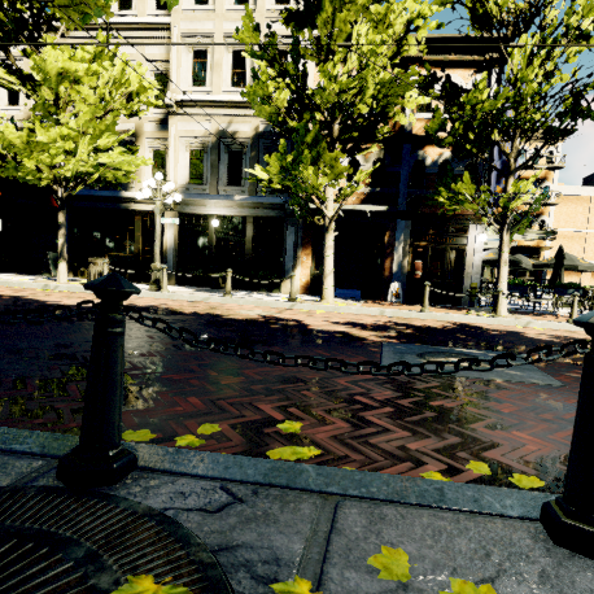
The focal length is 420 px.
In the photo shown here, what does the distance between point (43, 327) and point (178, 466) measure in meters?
5.61

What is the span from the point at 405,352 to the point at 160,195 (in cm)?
1039

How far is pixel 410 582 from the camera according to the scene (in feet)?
4.00

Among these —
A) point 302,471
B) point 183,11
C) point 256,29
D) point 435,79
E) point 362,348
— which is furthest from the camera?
point 183,11

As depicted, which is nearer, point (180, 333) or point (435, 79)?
point (180, 333)

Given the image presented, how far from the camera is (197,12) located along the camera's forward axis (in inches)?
675

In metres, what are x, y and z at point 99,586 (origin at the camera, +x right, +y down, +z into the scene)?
(-0.56, 0.83, 1.20)

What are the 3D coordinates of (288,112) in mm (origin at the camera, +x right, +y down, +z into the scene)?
(-178, -5425, 12606)

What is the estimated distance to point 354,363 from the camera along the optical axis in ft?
5.42

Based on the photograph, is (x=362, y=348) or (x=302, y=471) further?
(x=362, y=348)

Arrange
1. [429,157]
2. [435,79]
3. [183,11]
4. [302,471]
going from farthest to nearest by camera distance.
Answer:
[183,11]
[429,157]
[435,79]
[302,471]

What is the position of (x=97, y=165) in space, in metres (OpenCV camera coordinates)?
(-6.16, -4.09, 13.93)

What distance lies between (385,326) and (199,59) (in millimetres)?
14100

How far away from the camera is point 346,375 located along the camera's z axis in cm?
441

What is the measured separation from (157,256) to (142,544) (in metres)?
13.0

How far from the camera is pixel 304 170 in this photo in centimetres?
1095

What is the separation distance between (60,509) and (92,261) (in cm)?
1373

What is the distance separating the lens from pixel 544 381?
14.5ft

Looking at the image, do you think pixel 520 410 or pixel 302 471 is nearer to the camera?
pixel 302 471

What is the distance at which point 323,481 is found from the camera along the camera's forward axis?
5.94 feet

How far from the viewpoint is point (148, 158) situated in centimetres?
1664

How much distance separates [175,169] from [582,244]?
30938 mm

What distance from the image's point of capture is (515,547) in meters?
1.38
